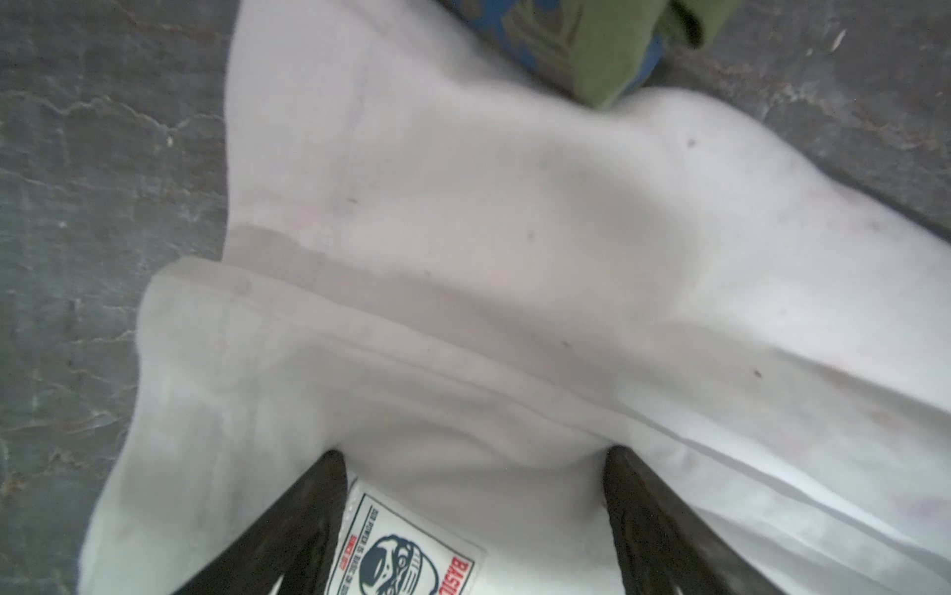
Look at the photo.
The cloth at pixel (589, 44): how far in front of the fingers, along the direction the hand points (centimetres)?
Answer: Looks like 0.7 centimetres.
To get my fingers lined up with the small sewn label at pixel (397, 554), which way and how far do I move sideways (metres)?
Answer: Probably 0.022 metres left.
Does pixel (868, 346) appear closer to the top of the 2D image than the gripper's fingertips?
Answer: Yes.
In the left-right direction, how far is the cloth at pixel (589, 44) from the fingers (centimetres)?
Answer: 2.1 centimetres right, approximately.
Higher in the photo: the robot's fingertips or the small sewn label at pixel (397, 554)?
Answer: In the photo, the robot's fingertips appear higher than the small sewn label at pixel (397, 554).
